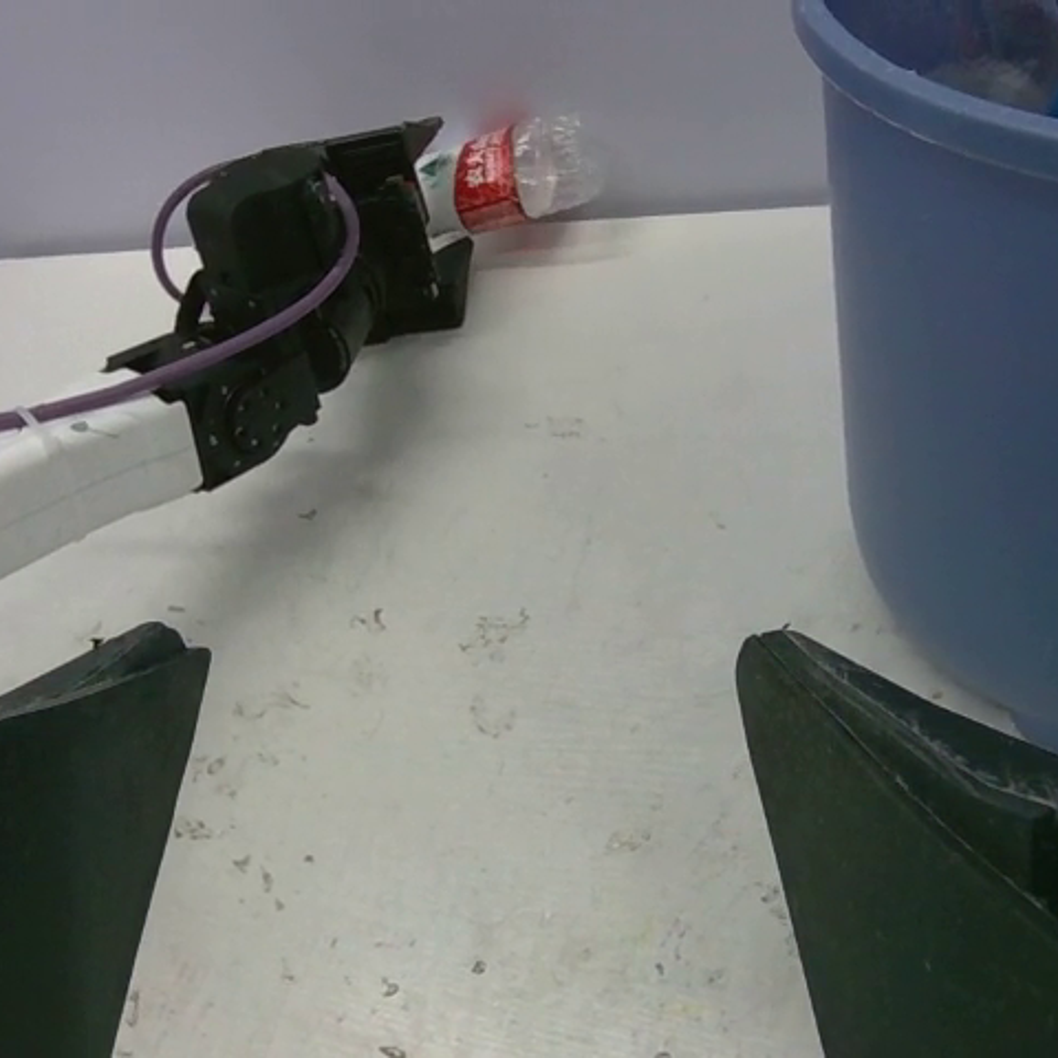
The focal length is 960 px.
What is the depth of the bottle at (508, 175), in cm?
64.0
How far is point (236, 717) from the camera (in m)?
0.488
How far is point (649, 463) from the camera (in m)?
0.526
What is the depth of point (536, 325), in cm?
62.7
